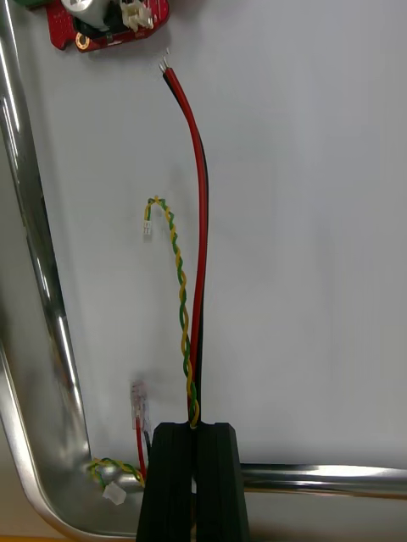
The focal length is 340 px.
Distance of the circuit board at (111, 20) relative to the metal tray at (38, 296) in cm? Just the number. -> 11.7
Does the circuit board at (111, 20) or the metal tray at (38, 296) sit farther from the camera? -> metal tray
is the camera less than 9.5 centimeters away from point (181, 375)
True or false? -> False.
I need to know: is point (350, 222) nearer the camera than point (51, 476) is? True or false? -> True.
